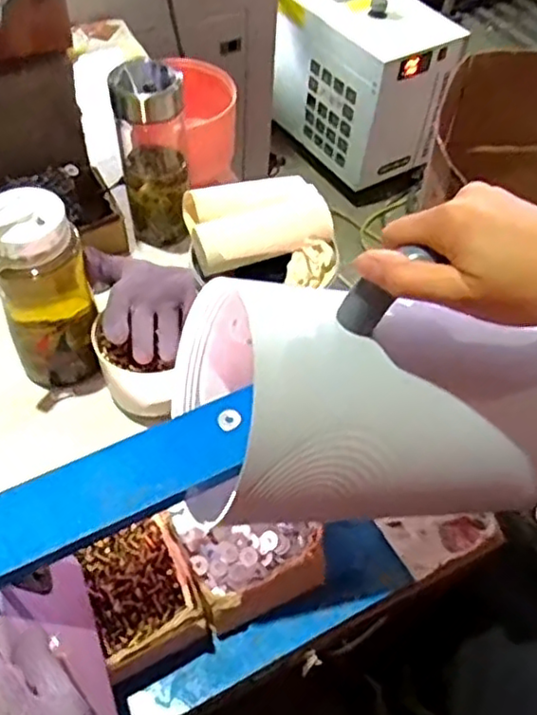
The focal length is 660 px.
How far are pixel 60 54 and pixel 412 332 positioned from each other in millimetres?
494

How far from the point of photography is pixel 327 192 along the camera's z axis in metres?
1.967

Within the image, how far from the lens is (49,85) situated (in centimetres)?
68.8

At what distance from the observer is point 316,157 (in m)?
1.923

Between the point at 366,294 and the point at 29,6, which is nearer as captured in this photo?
the point at 366,294

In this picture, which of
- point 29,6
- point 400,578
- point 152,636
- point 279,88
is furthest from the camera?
point 279,88

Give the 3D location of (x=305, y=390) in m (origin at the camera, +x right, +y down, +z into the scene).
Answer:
(0.020, 0.018, 0.369)

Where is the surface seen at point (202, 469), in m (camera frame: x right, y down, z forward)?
(-0.041, 0.069, 0.409)

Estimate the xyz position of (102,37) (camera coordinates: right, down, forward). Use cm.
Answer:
(-26.6, -51.5, 104.7)

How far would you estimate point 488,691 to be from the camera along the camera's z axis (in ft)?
1.921

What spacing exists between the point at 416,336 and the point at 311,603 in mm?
227

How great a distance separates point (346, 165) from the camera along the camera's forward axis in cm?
184.4

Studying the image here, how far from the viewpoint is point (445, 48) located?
163.6cm

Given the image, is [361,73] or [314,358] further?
[361,73]

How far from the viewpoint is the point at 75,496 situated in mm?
393

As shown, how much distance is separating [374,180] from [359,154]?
0.314 feet

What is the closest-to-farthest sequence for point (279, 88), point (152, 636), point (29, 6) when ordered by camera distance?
1. point (152, 636)
2. point (29, 6)
3. point (279, 88)

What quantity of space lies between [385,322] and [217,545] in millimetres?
227

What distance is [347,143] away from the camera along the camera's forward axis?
1.794 meters

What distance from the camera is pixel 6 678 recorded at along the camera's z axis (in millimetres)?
305

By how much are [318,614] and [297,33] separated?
159.6 centimetres

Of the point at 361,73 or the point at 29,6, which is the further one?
the point at 361,73

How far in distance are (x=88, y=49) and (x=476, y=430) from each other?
92.9 centimetres
